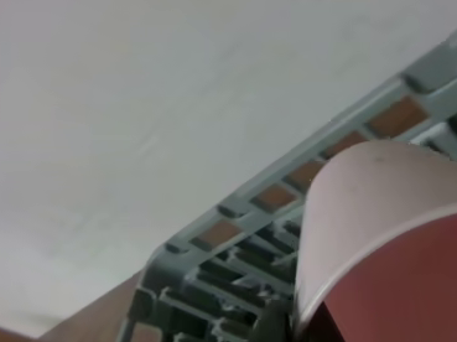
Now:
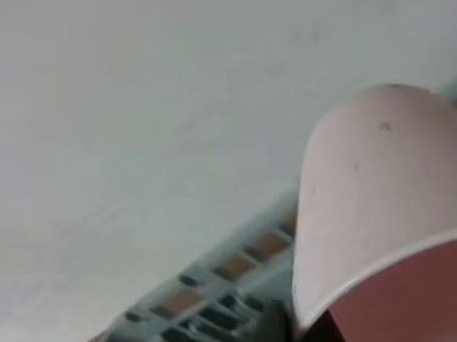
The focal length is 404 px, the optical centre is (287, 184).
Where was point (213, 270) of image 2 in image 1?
[252, 201]
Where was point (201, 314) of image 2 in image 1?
[239, 245]
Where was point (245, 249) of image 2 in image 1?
[284, 179]
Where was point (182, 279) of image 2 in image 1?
[221, 210]
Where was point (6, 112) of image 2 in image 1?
[44, 43]
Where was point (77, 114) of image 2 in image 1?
[113, 44]
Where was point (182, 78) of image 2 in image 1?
[219, 2]
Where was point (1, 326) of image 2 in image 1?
[51, 259]
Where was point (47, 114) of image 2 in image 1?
[83, 45]
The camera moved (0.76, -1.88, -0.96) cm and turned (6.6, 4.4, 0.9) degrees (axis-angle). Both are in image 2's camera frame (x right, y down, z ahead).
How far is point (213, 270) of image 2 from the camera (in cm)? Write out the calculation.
Match in image 1: (252, 201)
Lens distortion: small
Without the rotation = (252, 201) rotated by (-6.6, -4.4, -0.9) degrees = (220, 249)
Disparity in y = 249 − 270 = -21 px
Pixels from centre = 249 − 184 = 65 px
Depth = (focal length × move down − pixels from centre × move ahead) ÷ disparity = (404 × (-1.88) − 65 × (-0.96)) ÷ (-21) = (-759.52 − (-62.4)) ÷ (-21) = -697.12 ÷ (-21) = 33.2 cm
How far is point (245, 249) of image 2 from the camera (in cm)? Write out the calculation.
Match in image 1: (284, 179)
Lens distortion: small
Without the rotation = (284, 179) rotated by (-6.6, -4.4, -0.9) degrees = (253, 226)
Disparity in y = 226 − 249 = -23 px
Pixels from centre = 226 − 184 = 42 px
Depth = (focal length × move down − pixels from centre × move ahead) ÷ disparity = (404 × (-1.88) − 42 × (-0.96)) ÷ (-23) = (-759.52 − (-40.32)) ÷ (-23) = -719.2 ÷ (-23) = 31.3 cm
